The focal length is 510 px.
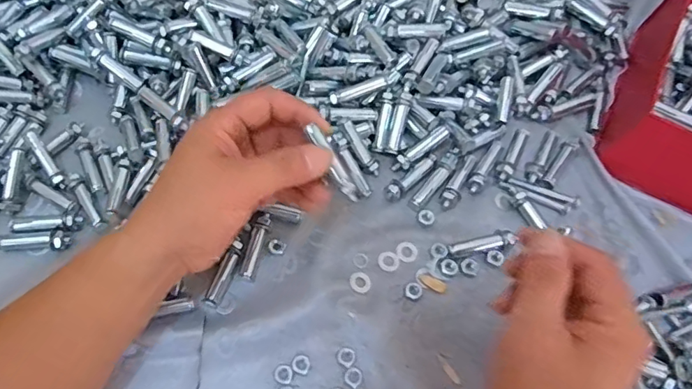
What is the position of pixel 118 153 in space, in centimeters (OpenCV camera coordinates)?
(-18.6, -3.4, 39.3)

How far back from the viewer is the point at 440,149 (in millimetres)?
449

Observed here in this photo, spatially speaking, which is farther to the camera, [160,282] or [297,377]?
[297,377]

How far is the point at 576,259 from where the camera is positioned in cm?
30.8

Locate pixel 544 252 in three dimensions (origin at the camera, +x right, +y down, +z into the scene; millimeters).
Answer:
(109, 33, 305)

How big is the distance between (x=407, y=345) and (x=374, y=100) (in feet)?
0.663

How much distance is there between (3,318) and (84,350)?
0.053m

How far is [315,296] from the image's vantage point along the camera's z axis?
14.85 inches

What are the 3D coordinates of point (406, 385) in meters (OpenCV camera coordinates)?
(0.041, 0.134, 0.363)

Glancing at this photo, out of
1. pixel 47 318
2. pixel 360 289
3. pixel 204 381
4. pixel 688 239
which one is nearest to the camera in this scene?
pixel 47 318

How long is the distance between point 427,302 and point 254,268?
5.20 inches

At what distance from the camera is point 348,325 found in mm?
370

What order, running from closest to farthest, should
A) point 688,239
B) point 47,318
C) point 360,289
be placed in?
point 47,318 → point 360,289 → point 688,239

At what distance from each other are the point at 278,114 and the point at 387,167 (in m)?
0.138

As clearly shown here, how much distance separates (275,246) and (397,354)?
11.9 centimetres

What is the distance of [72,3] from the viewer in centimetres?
41.6

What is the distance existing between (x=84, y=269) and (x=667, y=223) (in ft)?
1.451

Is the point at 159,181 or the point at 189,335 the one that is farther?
the point at 189,335

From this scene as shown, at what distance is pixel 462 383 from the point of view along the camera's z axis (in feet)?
1.201

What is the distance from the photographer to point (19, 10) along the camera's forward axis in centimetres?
40.5

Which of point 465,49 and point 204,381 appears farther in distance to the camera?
point 465,49

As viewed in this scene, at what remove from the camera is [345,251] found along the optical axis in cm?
39.7

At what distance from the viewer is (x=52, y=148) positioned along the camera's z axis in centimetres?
38.9
